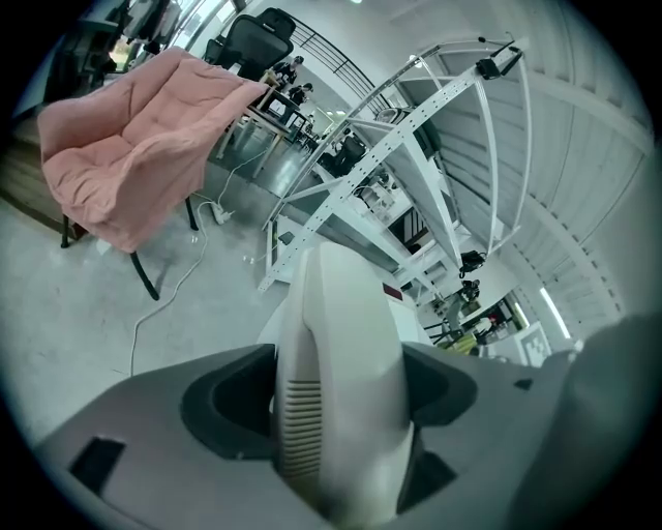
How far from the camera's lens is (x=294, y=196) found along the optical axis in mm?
921

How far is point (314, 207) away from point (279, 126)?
73.7 cm

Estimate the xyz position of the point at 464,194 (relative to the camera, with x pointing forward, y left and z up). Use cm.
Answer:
(110.0, -121.4, 63.9)

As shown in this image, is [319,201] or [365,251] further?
[365,251]

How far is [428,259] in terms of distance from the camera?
2095mm

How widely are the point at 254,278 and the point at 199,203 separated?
674mm

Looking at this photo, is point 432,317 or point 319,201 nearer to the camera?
point 319,201

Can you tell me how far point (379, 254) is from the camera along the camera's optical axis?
1.960 m

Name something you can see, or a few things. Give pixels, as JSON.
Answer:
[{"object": "handset", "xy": [336, 383]}]

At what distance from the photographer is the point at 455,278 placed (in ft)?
13.827

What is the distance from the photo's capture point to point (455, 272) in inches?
163.92

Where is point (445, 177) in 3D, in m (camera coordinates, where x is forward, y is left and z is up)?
(1.215, -1.108, 0.847)

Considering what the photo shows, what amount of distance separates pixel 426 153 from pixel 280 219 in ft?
3.419

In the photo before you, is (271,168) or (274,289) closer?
(274,289)

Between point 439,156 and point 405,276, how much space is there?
174.0 cm

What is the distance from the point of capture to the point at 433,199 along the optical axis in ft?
2.146

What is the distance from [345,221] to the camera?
642 mm

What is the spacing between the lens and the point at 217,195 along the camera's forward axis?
0.917 m
